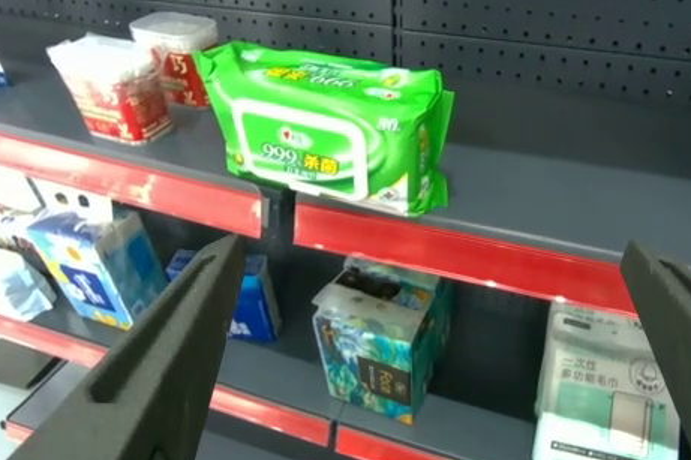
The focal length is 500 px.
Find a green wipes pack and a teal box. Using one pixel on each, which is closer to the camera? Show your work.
Green wipes pack: pixel (335, 120), depth ≈ 35.9 cm
Teal box: pixel (98, 255), depth ≈ 72.2 cm
Compare the depths: 35.9 < 72.2
Closer to the camera: green wipes pack
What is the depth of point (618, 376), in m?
0.657
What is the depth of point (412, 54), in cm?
62.2
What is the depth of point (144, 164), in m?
0.478
